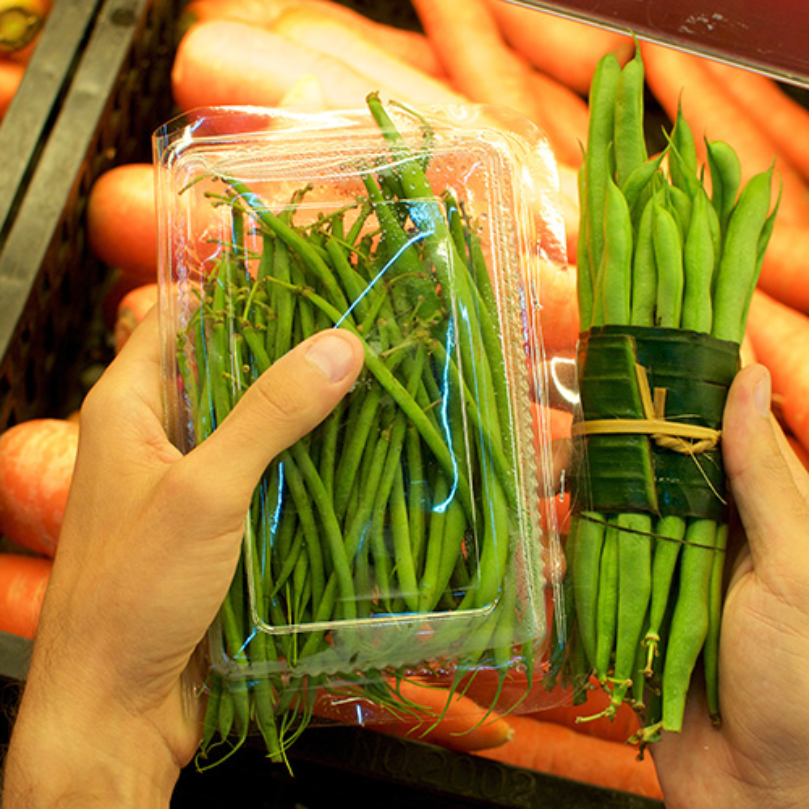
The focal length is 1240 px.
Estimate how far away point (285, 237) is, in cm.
33.9
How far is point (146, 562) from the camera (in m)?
0.325
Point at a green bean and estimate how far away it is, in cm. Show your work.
Position in the image: (599, 156)
Edge pixels: (592, 288), (609, 54)
Apparent size = sqrt((609 - 592)^2 + (288 - 54)^2) = 235 px
Physical size: about 7.2 cm
Depth = focal length * physical size / apparent size = 1240 * 7.2 / 235 = 38.0 cm
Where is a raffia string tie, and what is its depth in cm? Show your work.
Position in the image: (654, 424)
Edge pixels: (576, 423), (719, 437)
Apparent size = sqrt((719 - 576)^2 + (437 - 423)^2) = 144 px
Physical size: about 4.1 cm
Depth = focal length * physical size / apparent size = 1240 * 4.1 / 144 = 35.3 cm
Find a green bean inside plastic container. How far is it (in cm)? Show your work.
Position in the image: (413, 416)
Edge pixels: (340, 115), (393, 712)
Apparent size = sqrt((393 - 340)^2 + (712 - 115)^2) = 599 px
Physical size: about 16.4 cm
Depth = focal length * physical size / apparent size = 1240 * 16.4 / 599 = 33.9 cm
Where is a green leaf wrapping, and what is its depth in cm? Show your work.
Position in the image: (641, 453)
Edge pixels: (649, 512), (654, 329)
Apparent size = sqrt((654 - 649)^2 + (512 - 329)^2) = 183 px
Physical size: about 5.2 cm
Depth = focal length * physical size / apparent size = 1240 * 5.2 / 183 = 35.2 cm
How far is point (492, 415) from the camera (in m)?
0.338
